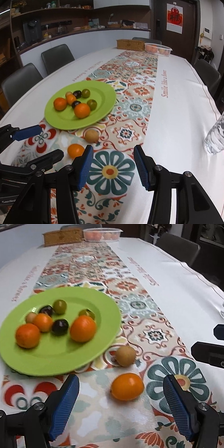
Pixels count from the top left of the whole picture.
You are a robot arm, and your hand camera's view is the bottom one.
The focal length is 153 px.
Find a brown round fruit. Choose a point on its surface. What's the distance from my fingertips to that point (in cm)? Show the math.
Where the fingertips would meet: pixel (120, 377), depth ≈ 13.1 cm
Brown round fruit: pixel (125, 356), depth ≈ 19.1 cm
Ahead = object depth - fingertip depth = 19.1 - 13.1 = 6.0 cm
Right of the fingertips ≈ 0.5 cm
Down from the fingertips ≈ -1.1 cm
Distance = √(ahead² + right² + down²) = √(6.0² + 0.5² + (-1.1)²) = 6.1 cm
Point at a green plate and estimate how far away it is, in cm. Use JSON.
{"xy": [44, 356], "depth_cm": 19.3}
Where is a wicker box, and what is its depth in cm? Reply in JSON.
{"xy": [62, 237], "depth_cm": 75.6}
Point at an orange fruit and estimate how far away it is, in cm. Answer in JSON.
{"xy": [127, 386], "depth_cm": 15.6}
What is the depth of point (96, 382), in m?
0.183
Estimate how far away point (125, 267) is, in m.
0.476
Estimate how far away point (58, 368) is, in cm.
17.1
